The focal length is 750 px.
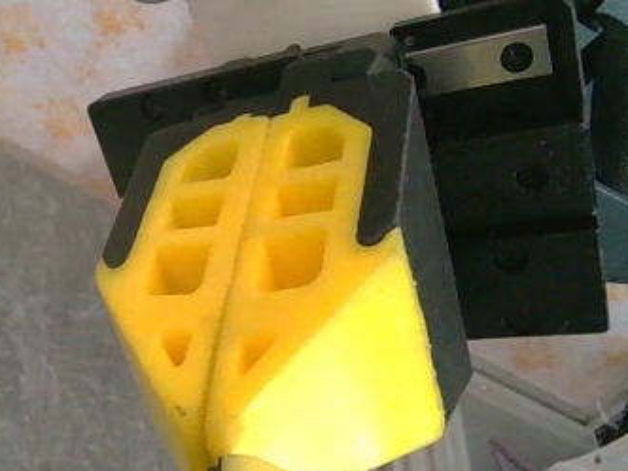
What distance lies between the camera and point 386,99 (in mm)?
124

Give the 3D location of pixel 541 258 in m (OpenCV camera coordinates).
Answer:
(0.045, 0.005, 0.157)

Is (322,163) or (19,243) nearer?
(322,163)

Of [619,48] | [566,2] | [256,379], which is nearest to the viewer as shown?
[256,379]

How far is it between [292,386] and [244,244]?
0.077ft

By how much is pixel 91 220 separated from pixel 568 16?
0.579m

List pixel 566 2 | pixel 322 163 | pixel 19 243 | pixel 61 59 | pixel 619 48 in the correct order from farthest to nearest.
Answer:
1. pixel 61 59
2. pixel 19 243
3. pixel 619 48
4. pixel 566 2
5. pixel 322 163

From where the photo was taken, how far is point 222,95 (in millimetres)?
156

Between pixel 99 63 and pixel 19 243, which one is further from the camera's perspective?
pixel 99 63

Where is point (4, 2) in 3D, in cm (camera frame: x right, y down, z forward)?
(-27.6, -20.9, 63.2)

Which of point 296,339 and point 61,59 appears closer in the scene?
point 296,339

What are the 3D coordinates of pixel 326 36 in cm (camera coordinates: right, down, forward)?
(0.2, -4.3, 16.4)

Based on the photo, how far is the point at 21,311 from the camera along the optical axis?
1.798ft

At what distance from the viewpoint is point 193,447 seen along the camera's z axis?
0.092 meters

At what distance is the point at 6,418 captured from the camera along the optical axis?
0.478 m

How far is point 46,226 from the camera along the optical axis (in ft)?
2.064

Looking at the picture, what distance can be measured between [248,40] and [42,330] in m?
0.444

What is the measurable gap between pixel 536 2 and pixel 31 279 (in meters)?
0.512

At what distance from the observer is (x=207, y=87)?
15.6 centimetres

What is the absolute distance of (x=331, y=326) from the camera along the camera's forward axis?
0.319 ft

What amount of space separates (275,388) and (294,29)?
9.5cm

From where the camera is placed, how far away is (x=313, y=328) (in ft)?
0.317
